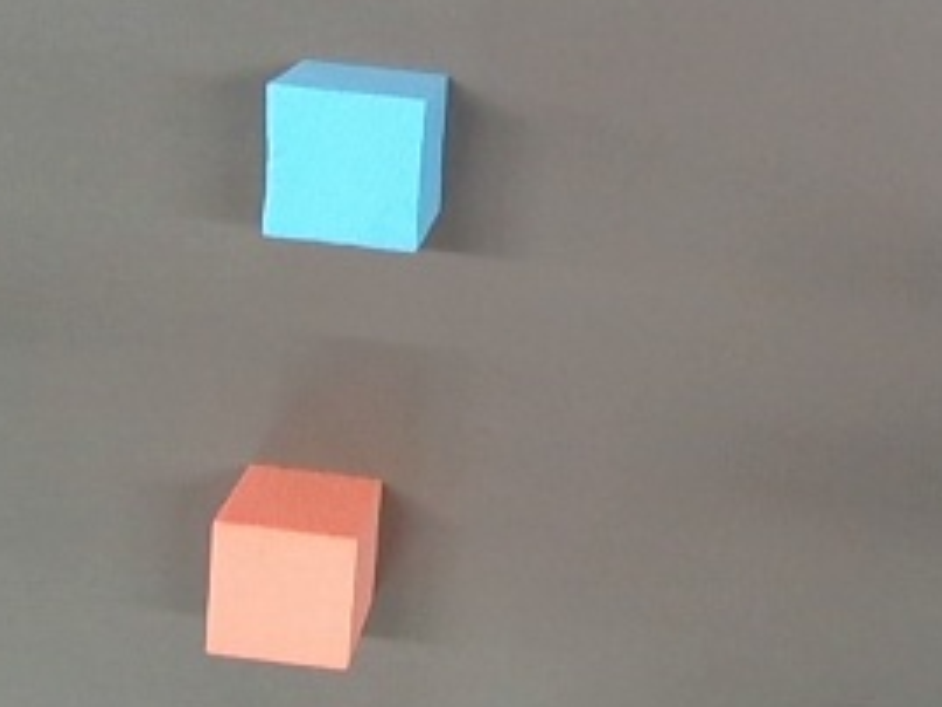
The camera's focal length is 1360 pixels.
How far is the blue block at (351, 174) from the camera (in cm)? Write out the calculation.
Physical size ~ 6.7 cm
Endpoints: (346, 244), (359, 69)
Size in the image = sqrt((359 - 346)**2 + (244 - 69)**2) = 175 px
Distance from the camera = focal length * physical size / size in the image = 1360 * 6.7 / 175 = 52.1 cm
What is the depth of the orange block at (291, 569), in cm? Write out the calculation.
Physical size ~ 8.0 cm
Endpoints: (280, 659), (303, 471)
Size in the image = sqrt((303 - 280)**2 + (659 - 471)**2) = 189 px
Distance from the camera = focal length * physical size / size in the image = 1360 * 8.0 / 189 = 57.6 cm
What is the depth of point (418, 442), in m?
0.606
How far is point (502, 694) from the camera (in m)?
0.644
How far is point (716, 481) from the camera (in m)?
0.612
